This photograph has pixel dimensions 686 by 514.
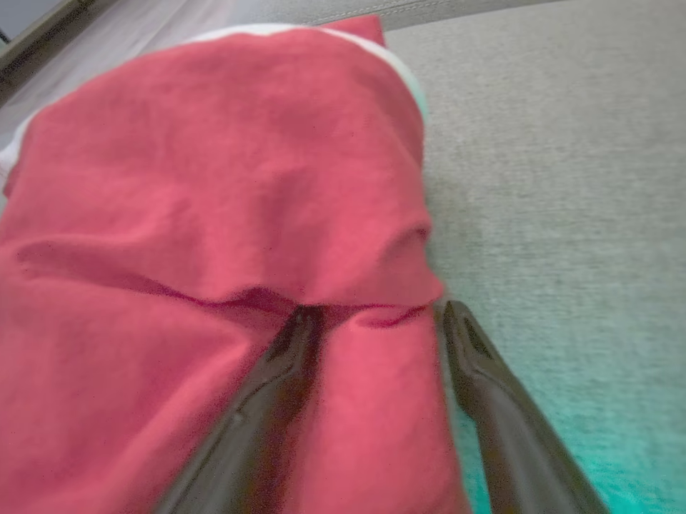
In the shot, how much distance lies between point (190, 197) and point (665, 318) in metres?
0.128

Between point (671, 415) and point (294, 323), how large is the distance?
0.312 ft

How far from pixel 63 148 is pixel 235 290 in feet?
0.220

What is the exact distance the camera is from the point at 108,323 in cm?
8.8

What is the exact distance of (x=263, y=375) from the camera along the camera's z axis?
0.081m

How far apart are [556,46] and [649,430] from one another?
18.4cm

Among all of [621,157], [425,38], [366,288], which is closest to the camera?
[366,288]

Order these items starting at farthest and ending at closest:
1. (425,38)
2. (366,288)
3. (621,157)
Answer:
(425,38), (621,157), (366,288)

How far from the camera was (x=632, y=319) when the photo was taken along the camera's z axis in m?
0.086

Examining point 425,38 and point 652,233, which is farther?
point 425,38

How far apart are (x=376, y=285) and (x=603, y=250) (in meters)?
0.074

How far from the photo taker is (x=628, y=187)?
0.110 metres

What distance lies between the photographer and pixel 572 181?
0.118 meters

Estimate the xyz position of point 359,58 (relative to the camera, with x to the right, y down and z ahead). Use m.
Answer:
(0.004, -0.051, 0.094)

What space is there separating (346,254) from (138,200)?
0.187 ft

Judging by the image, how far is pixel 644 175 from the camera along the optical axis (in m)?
0.111

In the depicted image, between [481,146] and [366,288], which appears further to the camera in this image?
[481,146]

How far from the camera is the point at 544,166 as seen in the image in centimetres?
12.5

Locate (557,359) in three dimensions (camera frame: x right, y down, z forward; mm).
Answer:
(56, 27, 86)

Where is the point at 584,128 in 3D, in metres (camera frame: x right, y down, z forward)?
(0.094, -0.050, 0.131)

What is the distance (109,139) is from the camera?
10.2 centimetres

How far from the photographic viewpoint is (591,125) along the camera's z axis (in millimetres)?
132

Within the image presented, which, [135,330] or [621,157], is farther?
[621,157]
